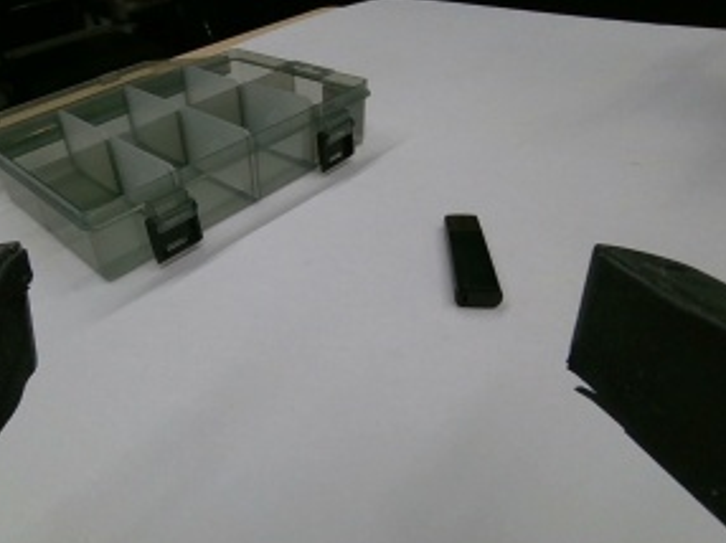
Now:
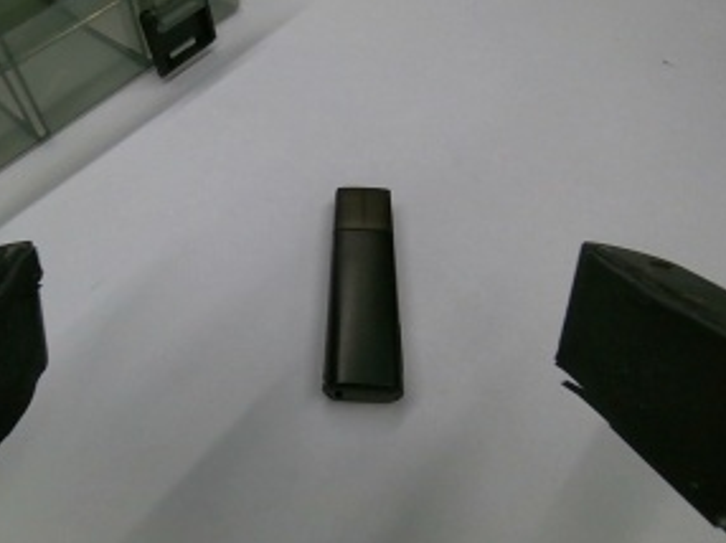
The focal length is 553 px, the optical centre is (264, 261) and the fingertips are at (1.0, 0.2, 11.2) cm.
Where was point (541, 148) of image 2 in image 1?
[565, 203]
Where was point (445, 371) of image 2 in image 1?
[526, 294]
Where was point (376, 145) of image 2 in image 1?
[463, 202]
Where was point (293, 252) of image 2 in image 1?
[422, 248]
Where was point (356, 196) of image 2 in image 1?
[457, 218]
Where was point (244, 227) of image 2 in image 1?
[390, 239]
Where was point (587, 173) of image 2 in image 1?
[595, 214]
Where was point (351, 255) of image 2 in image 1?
[460, 241]
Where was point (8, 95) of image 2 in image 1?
[247, 169]
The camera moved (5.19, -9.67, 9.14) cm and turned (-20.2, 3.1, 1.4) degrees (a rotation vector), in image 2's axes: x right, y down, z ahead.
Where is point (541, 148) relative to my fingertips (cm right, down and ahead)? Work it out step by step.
Same point in image 1: (565, 203)
Lens distortion: small
With the camera's turn undone = (565, 203) rotated by (20.2, -3.1, -1.4) degrees = (553, -14)
Disparity in y = -14 - 148 = -162 px
Pixels from centre = -14 - 261 = -275 px
Depth = (focal length × move down - pixels from centre × move ahead) / disparity = (553 × (-9.67) - (-275) × 9.14) / (-162) = (-5347.51 - (-2513.5)) / (-162) = -2834.01 / (-162) = 17.5 cm
Right of the camera = (x - centre x) × depth / focal length = (541 - 264) × 17.5 / 553 = 8.8 cm
Down from the camera = (y - centre y) × depth / focal length = (148 - 261) × 17.5 / 553 = -3.6 cm
Offset = (right, down, depth) - fingertips = (8.8, -3.6, 17.5) - (1.0, 0.2, 11.2) = (7.8, -3.8, 6.3) cm
Between the fingers? no
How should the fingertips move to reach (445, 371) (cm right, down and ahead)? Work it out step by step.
Same point in image 1: (526, 294)
Lens distortion: small
With the camera's turn undone = (526, 294) rotated by (20.2, -3.1, -1.4) degrees = (499, 89)
Disparity in y = 89 - 371 = -282 px
Pixels from centre = 89 - 261 = -172 px
Depth = (focal length × move down - pixels from centre × move ahead) / disparity = (553 × (-9.67) - (-172) × 9.14) / (-282) = (-5347.51 - (-1572.08)) / (-282) = -3775.43 / (-282) = 13.4 cm
Right of the camera = (x - centre x) × depth / focal length = (445 - 264) × 13.4 / 553 = 4.4 cm
Down from the camera = (y - centre y) × depth / focal length = (371 - 261) × 13.4 / 553 = 2.7 cm
Offset = (right, down, depth) - fingertips = (4.4, 2.7, 13.4) - (1.0, 0.2, 11.2) = (3.4, 2.5, 2.2) cm
Between the fingers? no
